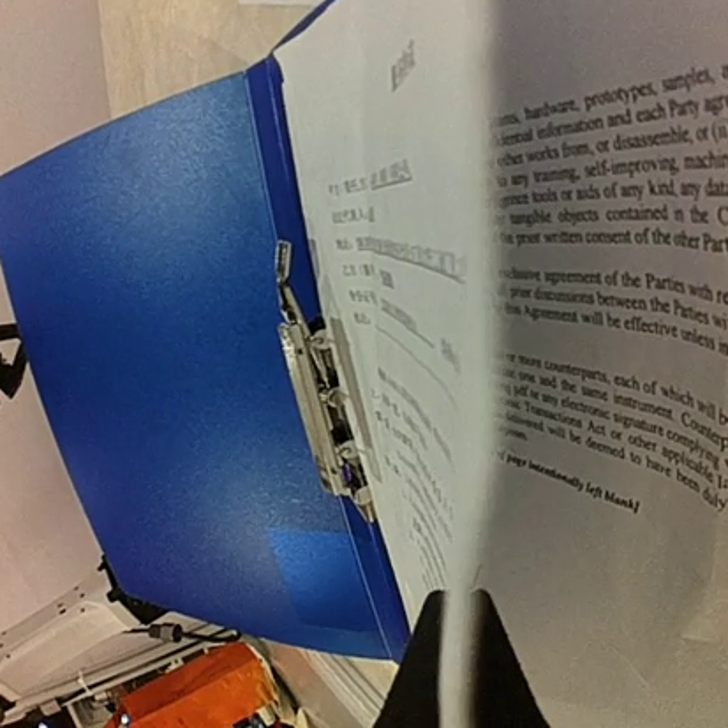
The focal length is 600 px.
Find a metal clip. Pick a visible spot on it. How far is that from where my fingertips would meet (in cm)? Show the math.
Where the fingertips would meet: at (457, 613), depth: about 9.3 cm
Metal clip: at (309, 353), depth: about 22.1 cm
Ahead = object depth - fingertip depth = 22.1 - 9.3 = 12.8 cm
Right of the fingertips: about -5.4 cm
Down from the fingertips: about -3.4 cm
Distance = sqrt(ahead^2 + right^2 + down^2) = sqrt(12.8^2 + (-5.4)^2 + (-3.4)^2) = 14.3 cm
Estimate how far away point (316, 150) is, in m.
0.198
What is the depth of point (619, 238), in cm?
10.7
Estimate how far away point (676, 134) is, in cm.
9.2
